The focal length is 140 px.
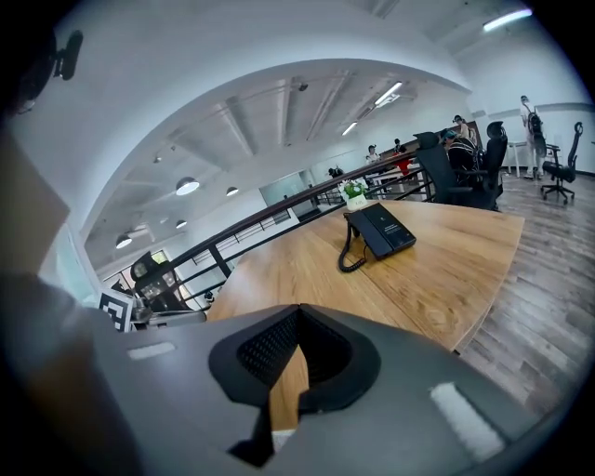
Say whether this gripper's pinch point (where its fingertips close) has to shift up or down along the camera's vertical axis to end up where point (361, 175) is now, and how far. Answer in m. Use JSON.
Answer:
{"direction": "up", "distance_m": 0.577}

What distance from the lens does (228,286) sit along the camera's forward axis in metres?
0.581

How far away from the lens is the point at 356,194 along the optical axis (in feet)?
2.546

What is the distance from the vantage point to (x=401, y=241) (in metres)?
0.313

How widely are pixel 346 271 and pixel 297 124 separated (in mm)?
5871

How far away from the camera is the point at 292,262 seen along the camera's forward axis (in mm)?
550

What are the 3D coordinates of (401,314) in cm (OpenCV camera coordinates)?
(17.2, 12.9, 18.5)

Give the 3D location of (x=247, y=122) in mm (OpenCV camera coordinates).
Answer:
(-1525, -3500, 3403)

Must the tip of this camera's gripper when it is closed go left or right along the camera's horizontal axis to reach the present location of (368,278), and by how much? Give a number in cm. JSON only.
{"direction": "right", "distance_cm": 17.0}

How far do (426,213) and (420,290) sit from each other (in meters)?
0.388

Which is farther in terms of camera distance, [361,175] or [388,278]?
[361,175]

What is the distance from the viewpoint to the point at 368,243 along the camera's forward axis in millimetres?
351

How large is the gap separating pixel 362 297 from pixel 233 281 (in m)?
0.571

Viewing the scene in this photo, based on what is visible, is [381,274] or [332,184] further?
[332,184]

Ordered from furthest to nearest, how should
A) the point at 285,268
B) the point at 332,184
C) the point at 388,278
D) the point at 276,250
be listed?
the point at 332,184
the point at 276,250
the point at 285,268
the point at 388,278

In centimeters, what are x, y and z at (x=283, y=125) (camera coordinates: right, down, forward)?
(-51.3, -385.7, 402.7)

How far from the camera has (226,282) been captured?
0.640 m

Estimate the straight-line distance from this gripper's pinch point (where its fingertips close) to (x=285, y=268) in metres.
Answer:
0.429

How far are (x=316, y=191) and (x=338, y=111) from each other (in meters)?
5.170

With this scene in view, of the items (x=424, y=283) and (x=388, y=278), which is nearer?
(x=424, y=283)

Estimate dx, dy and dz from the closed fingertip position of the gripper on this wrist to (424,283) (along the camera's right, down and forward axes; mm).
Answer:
(250, 35, 102)

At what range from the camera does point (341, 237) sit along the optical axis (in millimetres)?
561

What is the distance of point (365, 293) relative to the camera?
26.6cm

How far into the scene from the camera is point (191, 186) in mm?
2553

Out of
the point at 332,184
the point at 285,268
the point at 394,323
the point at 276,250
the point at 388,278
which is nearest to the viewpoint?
the point at 394,323

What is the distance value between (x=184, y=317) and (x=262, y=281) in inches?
13.06

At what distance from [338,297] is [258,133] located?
571.7cm
